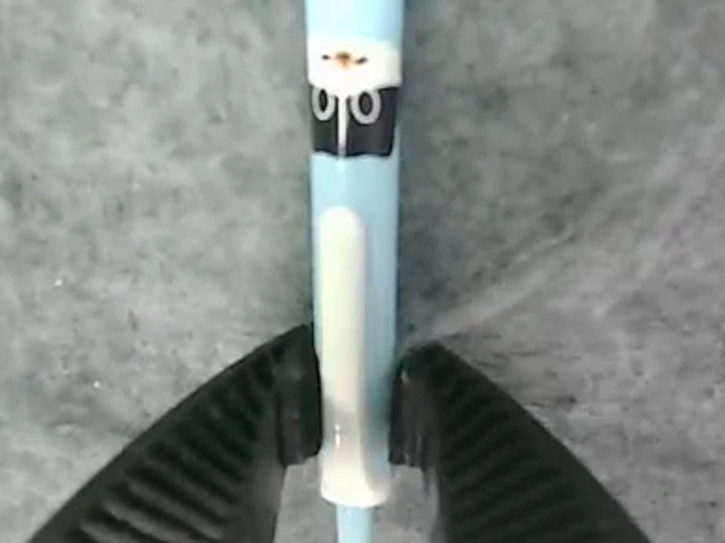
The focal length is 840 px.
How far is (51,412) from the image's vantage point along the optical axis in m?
0.129

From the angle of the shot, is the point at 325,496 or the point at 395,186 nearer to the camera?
the point at 395,186

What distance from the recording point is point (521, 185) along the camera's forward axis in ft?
0.351

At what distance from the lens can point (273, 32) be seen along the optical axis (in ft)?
0.333

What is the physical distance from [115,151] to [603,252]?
0.212 ft

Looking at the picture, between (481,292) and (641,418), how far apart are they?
31mm

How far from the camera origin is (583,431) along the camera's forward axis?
0.123m

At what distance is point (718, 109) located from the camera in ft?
0.330

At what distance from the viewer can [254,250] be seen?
0.376ft

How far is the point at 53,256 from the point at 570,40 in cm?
7.3

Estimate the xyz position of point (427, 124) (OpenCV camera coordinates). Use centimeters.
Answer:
(0.8, -1.8, 10.5)

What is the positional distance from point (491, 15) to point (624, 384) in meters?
0.055

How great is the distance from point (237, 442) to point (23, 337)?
0.041 metres

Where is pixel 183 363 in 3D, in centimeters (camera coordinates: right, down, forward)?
(-2.5, 1.3, 12.3)

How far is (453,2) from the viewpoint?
0.098 m

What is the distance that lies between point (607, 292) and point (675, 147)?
2.1cm

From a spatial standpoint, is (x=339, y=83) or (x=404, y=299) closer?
(x=339, y=83)

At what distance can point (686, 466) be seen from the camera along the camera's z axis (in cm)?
12.5

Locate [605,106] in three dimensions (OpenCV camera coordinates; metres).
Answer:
(0.030, -0.020, 0.102)

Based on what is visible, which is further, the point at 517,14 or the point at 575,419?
the point at 575,419

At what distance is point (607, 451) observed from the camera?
0.408ft
